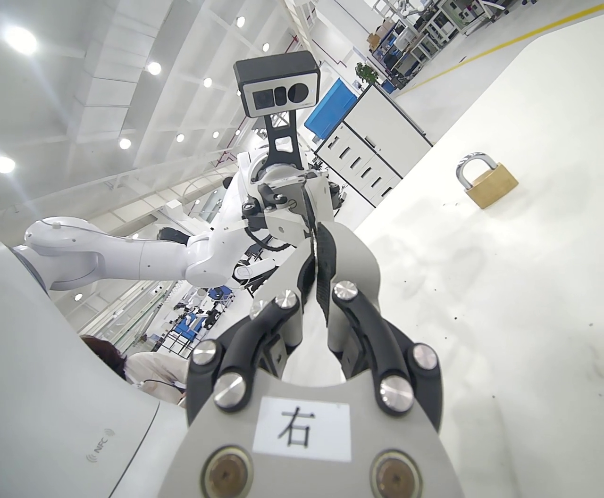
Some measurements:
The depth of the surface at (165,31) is 2.89 meters.
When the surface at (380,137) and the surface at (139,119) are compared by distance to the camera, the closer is the surface at (380,137).
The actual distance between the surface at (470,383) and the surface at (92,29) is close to 4.00 meters.
